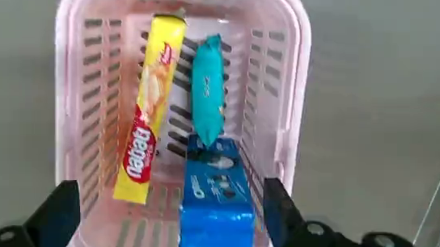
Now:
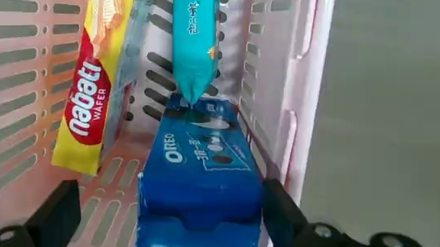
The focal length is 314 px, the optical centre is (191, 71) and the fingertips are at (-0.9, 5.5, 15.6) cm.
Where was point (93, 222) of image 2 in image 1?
[146, 237]
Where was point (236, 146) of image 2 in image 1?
[238, 183]
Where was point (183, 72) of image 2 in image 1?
[200, 123]
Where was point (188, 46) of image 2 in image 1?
[204, 105]
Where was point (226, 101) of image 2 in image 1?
[230, 139]
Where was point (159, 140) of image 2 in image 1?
[188, 181]
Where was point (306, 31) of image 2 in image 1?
[288, 117]
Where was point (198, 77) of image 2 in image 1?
[211, 127]
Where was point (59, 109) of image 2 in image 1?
[109, 155]
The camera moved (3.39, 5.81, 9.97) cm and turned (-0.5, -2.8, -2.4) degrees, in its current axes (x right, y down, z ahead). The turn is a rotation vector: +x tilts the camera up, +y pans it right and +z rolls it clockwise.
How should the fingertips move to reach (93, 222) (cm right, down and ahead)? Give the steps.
Same point in image 1: (146, 237)
Lens distortion: small
Corrected for the turn = (146, 237) rotated by (0.5, 2.8, 2.4) degrees = (155, 231)
Disparity in x = 155 - 93 = 62 px
Pixels from centre = 155 - 191 = -36 px
Depth = (focal length * move right - pixels from centre * move ahead) / disparity = (314 * 3.39 - (-36) * 9.97) / 62 = (1064.46 - (-358.92)) / 62 = 1423.38 / 62 = 23.0 cm
Right of the camera = (x - centre x) * depth / focal length = (93 - 191) * 23.0 / 314 = -7.2 cm
Down from the camera = (y - centre y) * depth / focal length = (222 - 71) * 23.0 / 314 = 11.1 cm
From the fingertips = (right, down, depth) - fingertips = (-7.2, 11.1, 23.0) - (-0.9, 5.5, 15.6) = (-6.3, 5.6, 7.4) cm
Between the fingers? no
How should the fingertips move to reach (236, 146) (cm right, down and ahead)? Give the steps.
Same point in image 1: (238, 183)
Lens distortion: small
Corrected for the turn = (238, 183) rotated by (0.5, 2.8, 2.4) degrees = (249, 183)
Disparity in y = 183 - 146 = 37 px
Pixels from centre = 183 - 71 = 112 px
Depth = (focal length * move down - pixels from centre * move ahead) / disparity = (314 * 5.81 - 112 * 9.97) / 37 = (1824.34 - 1116.64) / 37 = 707.7 / 37 = 19.1 cm
Right of the camera = (x - centre x) * depth / focal length = (236 - 191) * 19.1 / 314 = 2.7 cm
Down from the camera = (y - centre y) * depth / focal length = (146 - 71) * 19.1 / 314 = 4.6 cm
From the fingertips = (right, down, depth) - fingertips = (2.7, 4.6, 19.1) - (-0.9, 5.5, 15.6) = (3.6, -0.9, 3.5) cm
Between the fingers? no
